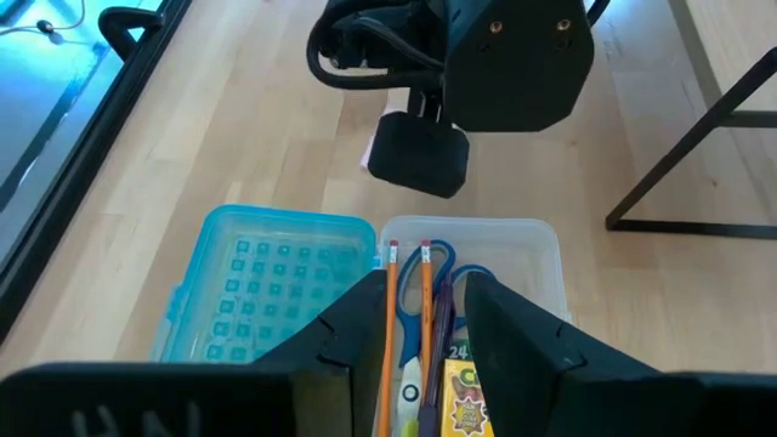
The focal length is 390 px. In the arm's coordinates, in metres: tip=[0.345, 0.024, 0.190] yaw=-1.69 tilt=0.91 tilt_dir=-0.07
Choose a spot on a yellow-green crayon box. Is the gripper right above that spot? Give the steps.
Yellow-green crayon box: at (463, 401)
Going straight down, the gripper lands at: (425, 394)
Error right in the picture ≈ 0.023 m
Error up in the picture ≈ -0.006 m
Picture right, in the arm's axes = (cos(yaw), sin(yaw)) = (cos(-1.69), sin(-1.69)) = (-0.119, -0.993)
Picture up, in the arm's axes = (-sin(yaw), cos(yaw)) = (0.993, -0.119)
Move = error right * picture right + error up * picture up = 0.023 * (-0.119, -0.993) + (-0.006) * (0.993, -0.119) = (-0.009, -0.022) m
Target = tip + move = (0.345, 0.024) + (-0.009, -0.022) = (0.336, 0.002) m
Distance to move = sqrt((-0.009)^2 + (-0.022)^2) = 0.024 m
Lined up (within 0.02 m)? 0.024 >= 0.02, so no
